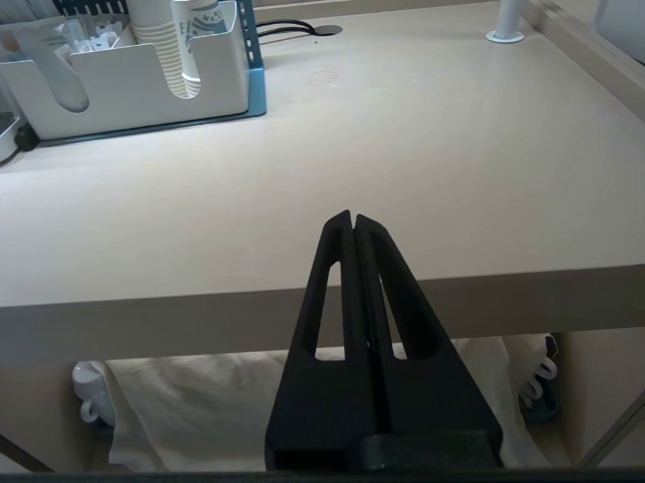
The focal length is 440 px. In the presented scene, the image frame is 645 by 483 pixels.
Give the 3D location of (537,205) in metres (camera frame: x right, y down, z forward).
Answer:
(0.194, -0.032, 0.401)

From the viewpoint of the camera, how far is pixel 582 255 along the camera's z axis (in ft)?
1.165

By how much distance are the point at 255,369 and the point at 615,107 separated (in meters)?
0.587

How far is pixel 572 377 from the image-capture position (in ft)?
2.170

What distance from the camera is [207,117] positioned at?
0.562 m

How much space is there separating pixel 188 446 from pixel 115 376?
172 mm

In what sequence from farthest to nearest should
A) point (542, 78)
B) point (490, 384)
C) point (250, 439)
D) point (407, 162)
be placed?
1. point (250, 439)
2. point (490, 384)
3. point (542, 78)
4. point (407, 162)

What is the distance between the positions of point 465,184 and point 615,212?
12.8cm

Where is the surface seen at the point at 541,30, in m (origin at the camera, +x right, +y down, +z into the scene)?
(0.342, -0.330, 0.694)

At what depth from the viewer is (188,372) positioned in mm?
682

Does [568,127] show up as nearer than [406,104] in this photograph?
Yes

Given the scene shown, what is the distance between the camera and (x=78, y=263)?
39.2 cm

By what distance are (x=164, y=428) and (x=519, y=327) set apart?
585 millimetres

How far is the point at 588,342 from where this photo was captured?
612 millimetres

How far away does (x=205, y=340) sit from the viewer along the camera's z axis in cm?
39.9

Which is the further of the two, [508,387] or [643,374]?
[508,387]

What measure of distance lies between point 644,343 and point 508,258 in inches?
11.07

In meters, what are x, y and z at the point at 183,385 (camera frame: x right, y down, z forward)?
(-0.220, 0.228, 0.688)

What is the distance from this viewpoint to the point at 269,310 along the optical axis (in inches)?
14.51

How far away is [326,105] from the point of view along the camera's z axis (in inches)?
22.50

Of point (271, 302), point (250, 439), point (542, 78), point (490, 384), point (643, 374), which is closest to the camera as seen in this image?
point (271, 302)

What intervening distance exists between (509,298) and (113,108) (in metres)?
0.495

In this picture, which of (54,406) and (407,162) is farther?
(54,406)
